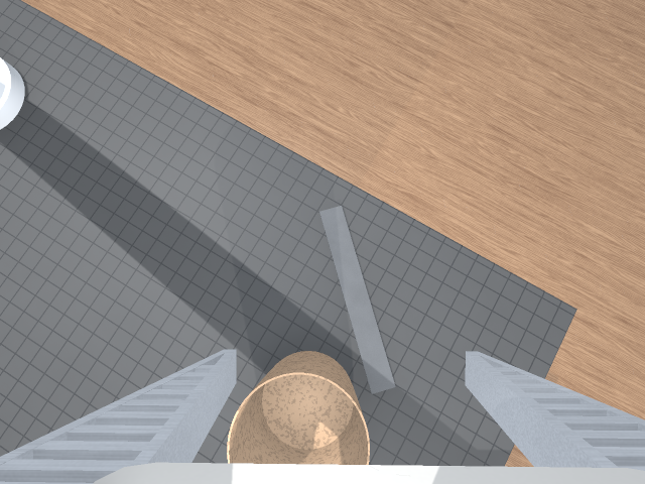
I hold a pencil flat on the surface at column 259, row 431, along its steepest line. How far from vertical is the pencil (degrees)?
1°

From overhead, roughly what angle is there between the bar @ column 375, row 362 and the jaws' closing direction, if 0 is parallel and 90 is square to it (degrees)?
74°

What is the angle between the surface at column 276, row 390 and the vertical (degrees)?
90°

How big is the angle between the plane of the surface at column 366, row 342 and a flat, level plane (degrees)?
0°

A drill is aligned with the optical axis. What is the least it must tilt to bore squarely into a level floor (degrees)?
10°

